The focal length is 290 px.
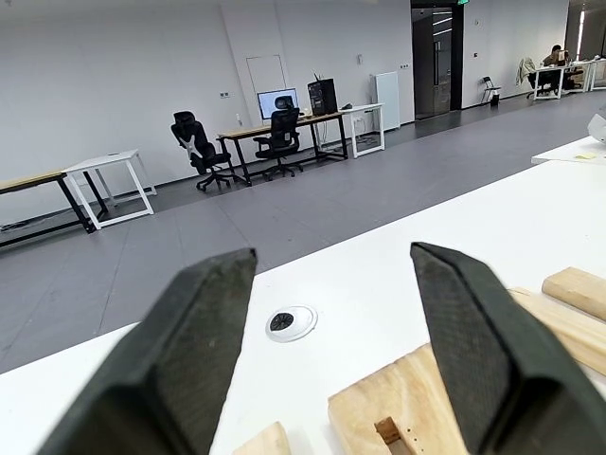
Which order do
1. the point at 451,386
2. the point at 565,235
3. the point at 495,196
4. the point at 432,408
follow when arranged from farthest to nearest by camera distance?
1. the point at 495,196
2. the point at 565,235
3. the point at 432,408
4. the point at 451,386

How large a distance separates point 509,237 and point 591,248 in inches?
3.74

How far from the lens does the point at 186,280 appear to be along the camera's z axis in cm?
6.8

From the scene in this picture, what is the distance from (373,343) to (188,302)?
0.909ft

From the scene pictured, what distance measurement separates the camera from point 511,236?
0.445m

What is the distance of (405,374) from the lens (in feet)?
0.754

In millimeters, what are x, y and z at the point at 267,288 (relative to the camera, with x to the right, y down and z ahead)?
(-67, 68, 418)

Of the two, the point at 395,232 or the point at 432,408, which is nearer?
the point at 432,408

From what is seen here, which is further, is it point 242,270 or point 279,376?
point 279,376

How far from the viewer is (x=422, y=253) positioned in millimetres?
87

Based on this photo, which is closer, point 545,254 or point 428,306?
point 428,306

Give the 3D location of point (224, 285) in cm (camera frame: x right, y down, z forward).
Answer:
(-2.3, 1.1, 7.5)

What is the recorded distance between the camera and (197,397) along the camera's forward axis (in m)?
0.063

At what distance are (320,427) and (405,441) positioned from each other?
7.1 cm

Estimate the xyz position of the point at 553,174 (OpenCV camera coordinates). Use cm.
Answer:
(54.4, -15.2, 64.8)

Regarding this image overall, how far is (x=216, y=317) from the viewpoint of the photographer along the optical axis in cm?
7.0

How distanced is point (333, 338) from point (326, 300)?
6.6 cm

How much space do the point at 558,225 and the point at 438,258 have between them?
0.518m

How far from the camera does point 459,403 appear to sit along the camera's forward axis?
6.9 centimetres

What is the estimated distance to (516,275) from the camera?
0.358m

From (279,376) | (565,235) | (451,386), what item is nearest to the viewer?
(451,386)

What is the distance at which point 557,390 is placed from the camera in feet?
0.152
